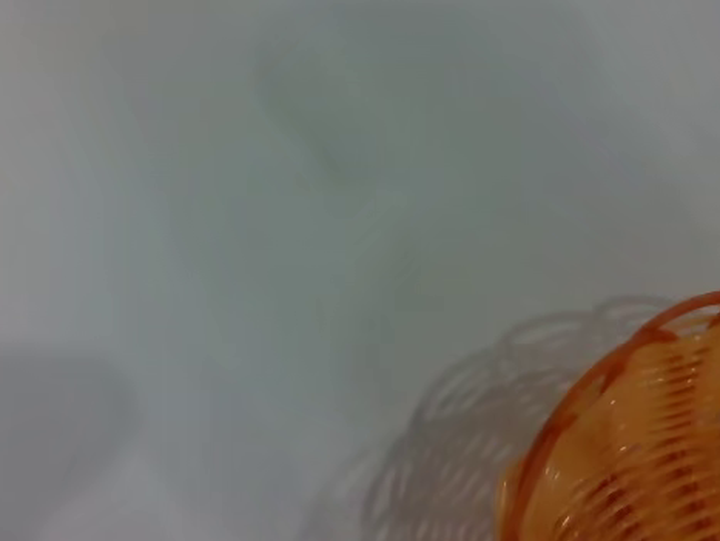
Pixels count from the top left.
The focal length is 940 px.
Give me the range from the camera to the spot at pixel (367, 492). Use centimetres.
Answer:
23.1 cm
Give me the depth of the spot at pixel (676, 141). Use centimetres.
Answer:
30.5 cm
Which is closer: the spot at pixel (80, 480), the spot at pixel (706, 420)?
Answer:
the spot at pixel (80, 480)
Between the spot at pixel (80, 156) and the spot at pixel (386, 97), which is at greater depth?
Answer:
the spot at pixel (386, 97)
How distant is the spot at pixel (386, 97) from the spot at pixel (676, 141) in centimetres?
Answer:
10.0 cm
How far is the spot at pixel (588, 185) from me, looking through this camera in centimetres?
Answer:
28.7 cm
